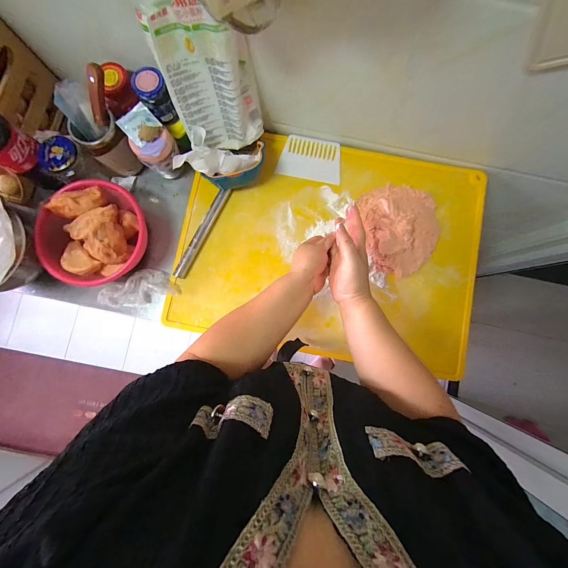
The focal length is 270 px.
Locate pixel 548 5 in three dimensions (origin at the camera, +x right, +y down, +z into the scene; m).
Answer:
(0.317, -0.334, 0.321)

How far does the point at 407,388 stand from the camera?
0.35m

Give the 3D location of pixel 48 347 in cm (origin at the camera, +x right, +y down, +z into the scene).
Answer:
(-123.2, 33.0, 140.1)

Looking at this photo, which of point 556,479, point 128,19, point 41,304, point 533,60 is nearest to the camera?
point 533,60

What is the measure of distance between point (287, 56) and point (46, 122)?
592 mm

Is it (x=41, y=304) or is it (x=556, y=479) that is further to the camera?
(x=41, y=304)

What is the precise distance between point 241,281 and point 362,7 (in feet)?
1.69

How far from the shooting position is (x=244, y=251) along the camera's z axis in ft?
2.03

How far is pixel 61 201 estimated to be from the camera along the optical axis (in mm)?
532

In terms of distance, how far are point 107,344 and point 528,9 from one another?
77.25 inches

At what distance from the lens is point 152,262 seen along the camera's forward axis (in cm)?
62.3

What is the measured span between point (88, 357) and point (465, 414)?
1902 mm

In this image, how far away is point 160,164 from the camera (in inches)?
22.37

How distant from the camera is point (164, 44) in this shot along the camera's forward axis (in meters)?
0.43

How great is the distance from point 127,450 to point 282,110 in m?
0.65

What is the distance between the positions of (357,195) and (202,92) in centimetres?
38.6

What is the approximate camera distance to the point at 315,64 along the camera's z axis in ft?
1.65

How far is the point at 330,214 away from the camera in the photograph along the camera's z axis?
24.98 inches

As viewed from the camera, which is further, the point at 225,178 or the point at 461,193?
the point at 461,193

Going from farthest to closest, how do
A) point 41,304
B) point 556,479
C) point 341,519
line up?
point 41,304
point 556,479
point 341,519

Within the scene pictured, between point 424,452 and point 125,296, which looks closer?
point 424,452

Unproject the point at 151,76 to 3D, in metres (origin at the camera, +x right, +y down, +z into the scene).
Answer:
(-0.242, -0.380, 0.490)

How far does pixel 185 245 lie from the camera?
630mm
